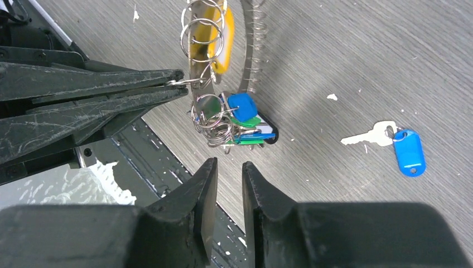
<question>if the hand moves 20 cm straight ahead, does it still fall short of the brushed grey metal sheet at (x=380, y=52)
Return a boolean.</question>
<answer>False</answer>
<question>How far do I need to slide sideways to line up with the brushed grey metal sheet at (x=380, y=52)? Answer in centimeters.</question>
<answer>Right: 15.1 cm.</answer>
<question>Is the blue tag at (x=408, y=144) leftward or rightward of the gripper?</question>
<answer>Right.</answer>
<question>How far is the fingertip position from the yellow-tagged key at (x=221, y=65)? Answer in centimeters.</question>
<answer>6.1 cm.</answer>
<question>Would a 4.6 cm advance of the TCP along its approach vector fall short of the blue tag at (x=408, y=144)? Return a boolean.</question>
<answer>True</answer>
